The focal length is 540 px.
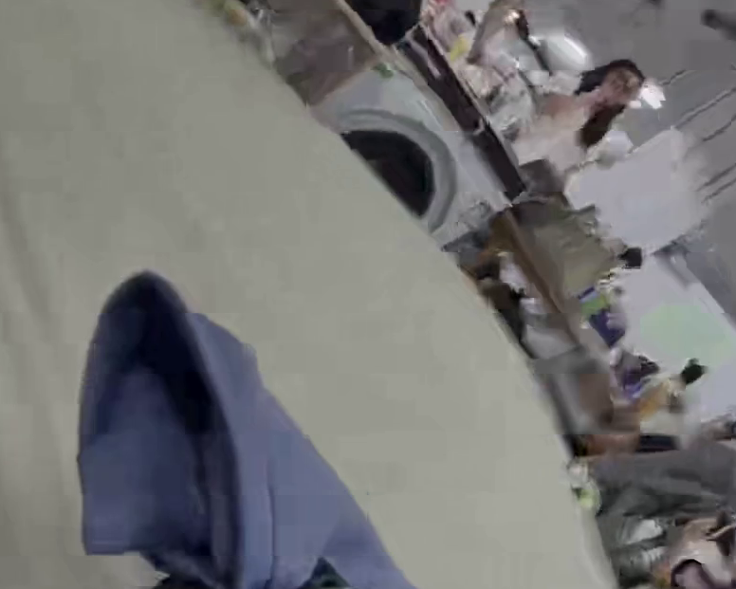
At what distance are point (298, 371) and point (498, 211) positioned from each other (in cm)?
131.1

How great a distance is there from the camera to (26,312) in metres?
0.208

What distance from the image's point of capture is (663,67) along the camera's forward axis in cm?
692.2

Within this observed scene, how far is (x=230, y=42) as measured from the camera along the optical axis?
31.97 inches

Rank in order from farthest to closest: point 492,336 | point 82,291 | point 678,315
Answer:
point 678,315 → point 492,336 → point 82,291

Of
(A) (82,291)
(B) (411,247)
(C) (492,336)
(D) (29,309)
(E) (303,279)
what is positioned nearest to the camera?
(D) (29,309)

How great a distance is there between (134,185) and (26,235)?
11.6cm

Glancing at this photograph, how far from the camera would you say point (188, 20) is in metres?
0.674

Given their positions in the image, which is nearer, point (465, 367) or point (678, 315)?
point (465, 367)

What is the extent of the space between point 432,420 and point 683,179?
23.426 ft

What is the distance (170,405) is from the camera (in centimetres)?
10.9

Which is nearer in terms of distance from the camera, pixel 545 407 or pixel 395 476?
pixel 395 476

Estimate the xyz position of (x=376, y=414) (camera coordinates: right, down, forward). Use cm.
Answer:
(0.9, 10.7, 47.6)

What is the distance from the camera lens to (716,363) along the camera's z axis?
4.818 m

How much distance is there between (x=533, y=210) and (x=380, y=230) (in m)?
1.171

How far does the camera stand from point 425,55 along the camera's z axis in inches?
50.09

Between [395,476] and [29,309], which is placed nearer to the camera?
[29,309]

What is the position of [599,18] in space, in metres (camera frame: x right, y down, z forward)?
(3.849, -4.277, 7.510)

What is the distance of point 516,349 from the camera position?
1568 mm

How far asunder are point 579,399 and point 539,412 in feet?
0.815

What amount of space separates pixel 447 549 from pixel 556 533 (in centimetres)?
49.2

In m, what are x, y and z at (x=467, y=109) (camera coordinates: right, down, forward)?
(0.273, -0.480, 1.368)

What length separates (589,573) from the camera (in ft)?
3.165
